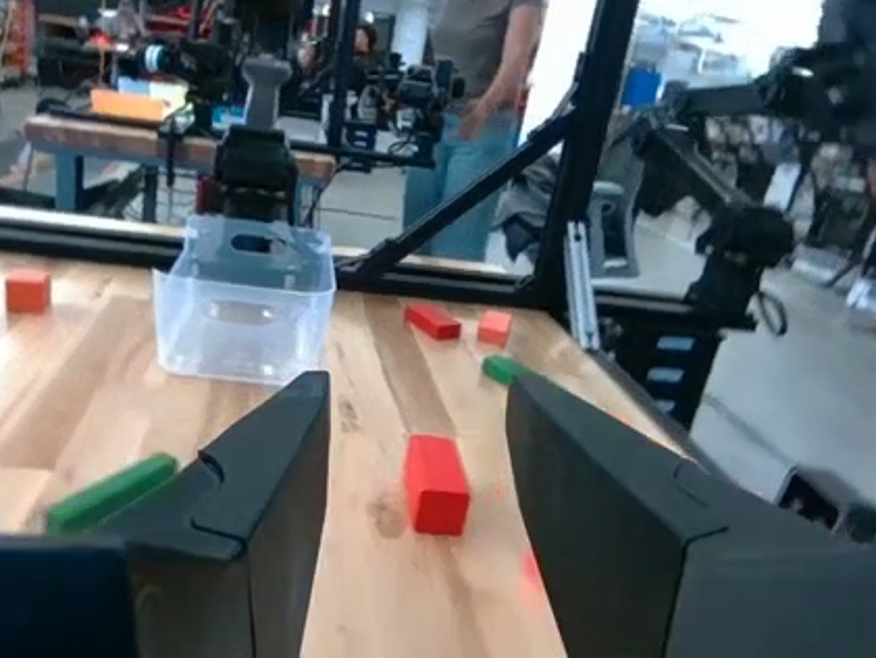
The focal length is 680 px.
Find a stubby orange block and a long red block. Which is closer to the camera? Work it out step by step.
Stubby orange block: pixel (28, 282), depth ≈ 58.7 cm
Long red block: pixel (435, 473), depth ≈ 39.2 cm
Depths: 39.2 < 58.7
Closer: long red block
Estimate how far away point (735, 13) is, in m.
4.012
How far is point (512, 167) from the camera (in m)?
0.739
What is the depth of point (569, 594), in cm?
8.3
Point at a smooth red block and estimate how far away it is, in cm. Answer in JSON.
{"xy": [427, 315], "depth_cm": 69.8}
